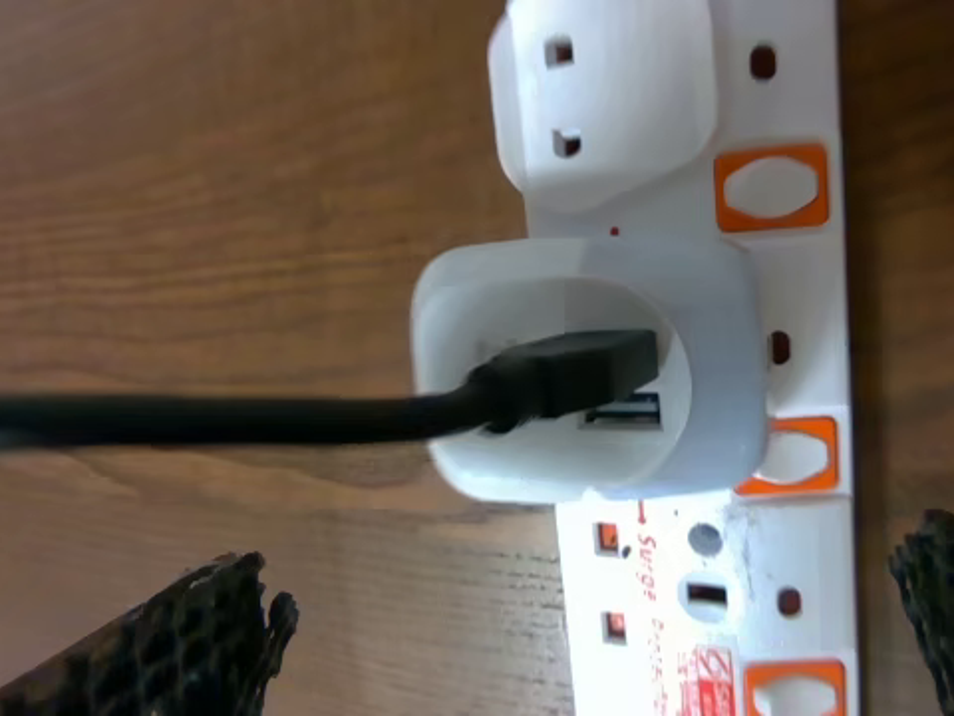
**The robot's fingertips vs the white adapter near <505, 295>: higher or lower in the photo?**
Lower.

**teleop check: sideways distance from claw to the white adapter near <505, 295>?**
1 cm to the left.

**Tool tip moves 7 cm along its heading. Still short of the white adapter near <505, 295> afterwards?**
No.

